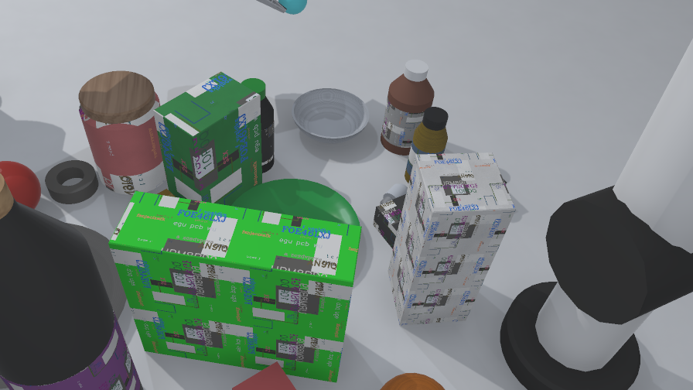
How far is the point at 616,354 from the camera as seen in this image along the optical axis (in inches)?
23.93

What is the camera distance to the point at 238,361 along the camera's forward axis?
591mm

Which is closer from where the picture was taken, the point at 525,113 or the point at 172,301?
the point at 172,301

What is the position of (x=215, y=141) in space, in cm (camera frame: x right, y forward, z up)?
(-14.0, 63.4, 5.8)

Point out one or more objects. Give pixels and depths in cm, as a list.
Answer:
- bowl (330, 115): 87.3 cm
- box (447, 235): 53.7 cm

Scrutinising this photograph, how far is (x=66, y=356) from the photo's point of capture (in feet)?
1.318

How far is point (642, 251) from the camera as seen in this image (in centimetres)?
43.6

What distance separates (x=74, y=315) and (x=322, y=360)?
252mm

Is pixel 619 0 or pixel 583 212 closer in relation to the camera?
pixel 583 212

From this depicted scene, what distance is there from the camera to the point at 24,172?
26.61 inches

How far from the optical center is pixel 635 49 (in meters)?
1.080

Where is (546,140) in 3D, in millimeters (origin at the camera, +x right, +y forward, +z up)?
(299, 884, 81)

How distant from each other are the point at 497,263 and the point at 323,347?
273 mm

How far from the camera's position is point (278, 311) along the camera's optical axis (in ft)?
1.681

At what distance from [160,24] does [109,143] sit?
16.00 inches

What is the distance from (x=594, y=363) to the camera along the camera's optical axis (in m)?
0.580

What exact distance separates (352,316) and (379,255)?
9.1 cm

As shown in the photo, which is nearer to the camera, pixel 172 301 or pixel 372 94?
pixel 172 301
